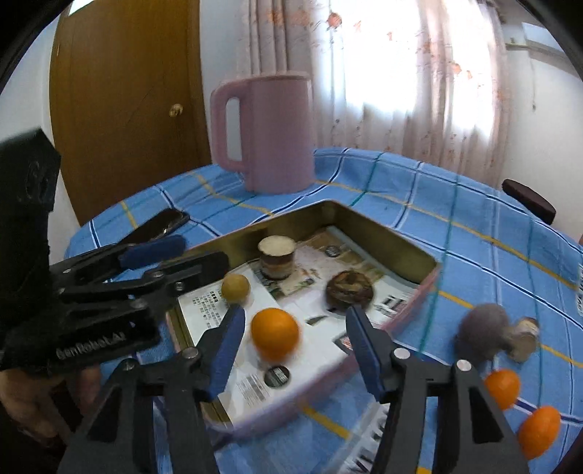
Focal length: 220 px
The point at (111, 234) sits 0.281 metres from the camera.
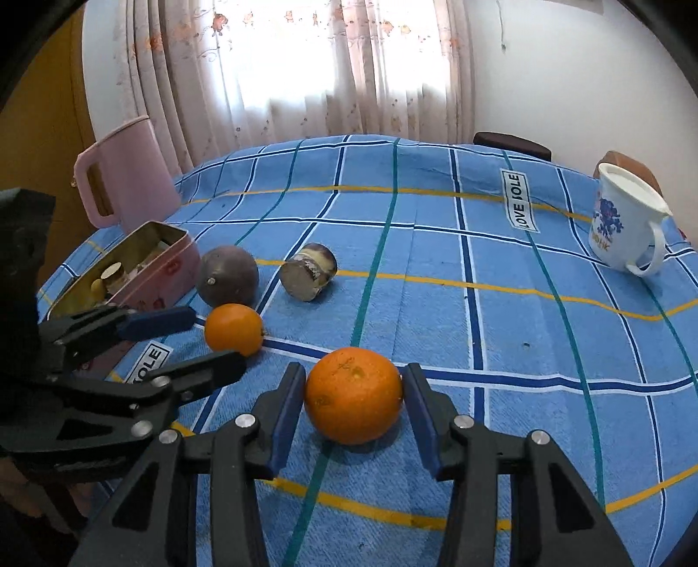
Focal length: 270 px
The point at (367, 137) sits 0.335 metres from the camera.
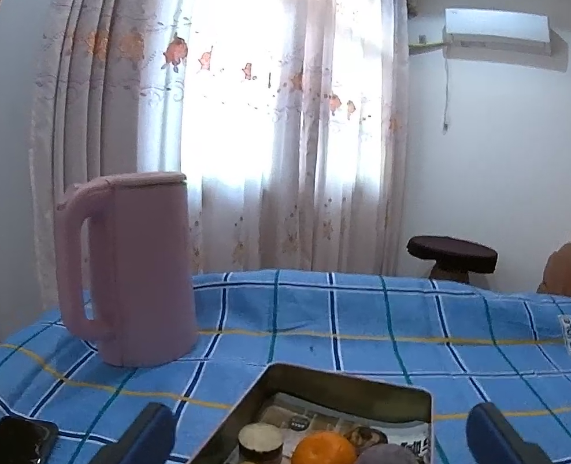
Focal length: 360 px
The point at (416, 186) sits 2.596 metres from the camera.
